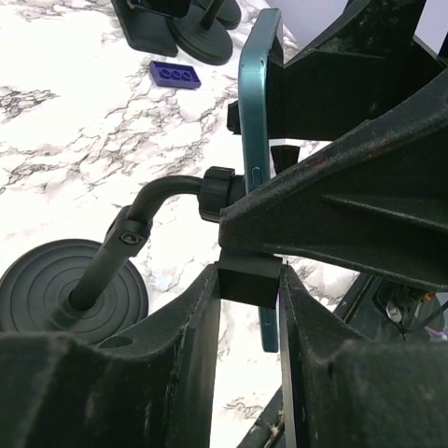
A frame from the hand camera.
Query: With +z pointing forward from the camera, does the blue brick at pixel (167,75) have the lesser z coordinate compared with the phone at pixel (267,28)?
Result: no
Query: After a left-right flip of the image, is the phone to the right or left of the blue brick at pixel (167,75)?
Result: left
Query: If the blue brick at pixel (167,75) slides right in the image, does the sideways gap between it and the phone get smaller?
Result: yes
